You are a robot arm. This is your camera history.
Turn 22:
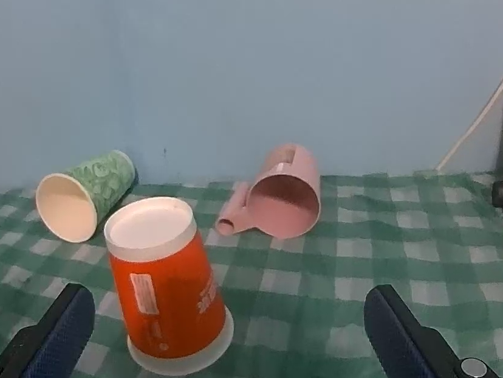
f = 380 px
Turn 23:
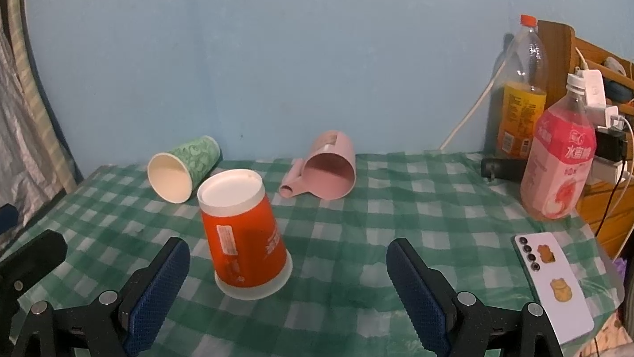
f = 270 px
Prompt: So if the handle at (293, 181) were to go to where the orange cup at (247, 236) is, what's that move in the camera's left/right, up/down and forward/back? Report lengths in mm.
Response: left 40, down 39, back 164

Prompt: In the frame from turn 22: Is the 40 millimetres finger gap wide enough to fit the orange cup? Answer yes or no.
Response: No

